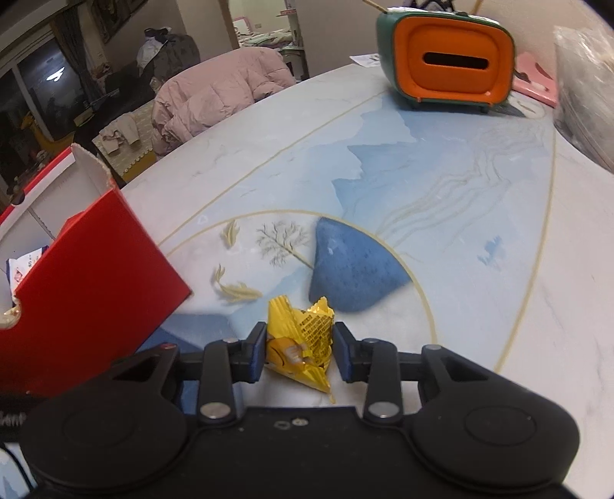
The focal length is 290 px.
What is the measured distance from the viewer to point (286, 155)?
1.009 feet

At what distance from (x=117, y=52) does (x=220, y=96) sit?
301.9cm

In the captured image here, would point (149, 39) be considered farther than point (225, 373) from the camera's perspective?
Yes

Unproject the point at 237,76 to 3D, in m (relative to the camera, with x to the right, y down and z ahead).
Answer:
(-0.213, -0.613, 0.786)

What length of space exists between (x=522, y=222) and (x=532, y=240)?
2.1 cm

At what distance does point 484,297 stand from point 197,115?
885 mm

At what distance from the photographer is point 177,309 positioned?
20.4 cm

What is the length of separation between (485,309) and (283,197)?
7.65 inches

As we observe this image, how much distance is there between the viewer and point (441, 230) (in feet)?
0.672

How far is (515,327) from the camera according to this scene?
14.4cm

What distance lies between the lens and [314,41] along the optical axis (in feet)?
2.831

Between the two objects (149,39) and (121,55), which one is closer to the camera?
(149,39)

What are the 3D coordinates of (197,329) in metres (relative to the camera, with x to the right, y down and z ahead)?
(-0.074, 0.048, 0.191)

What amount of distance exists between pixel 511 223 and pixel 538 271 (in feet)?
0.170

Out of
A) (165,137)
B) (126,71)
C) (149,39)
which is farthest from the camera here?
(126,71)

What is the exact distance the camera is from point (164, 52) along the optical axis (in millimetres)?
1278

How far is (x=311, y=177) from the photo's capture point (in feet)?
0.896

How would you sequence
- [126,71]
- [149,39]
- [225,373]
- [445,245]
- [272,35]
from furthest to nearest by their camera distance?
[272,35] → [126,71] → [149,39] → [445,245] → [225,373]

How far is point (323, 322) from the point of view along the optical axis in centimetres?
13.5

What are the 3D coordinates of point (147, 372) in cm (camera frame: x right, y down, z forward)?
(-4.9, 3.5, 7.7)

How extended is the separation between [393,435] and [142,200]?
0.367 metres

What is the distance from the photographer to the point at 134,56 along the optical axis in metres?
1.892
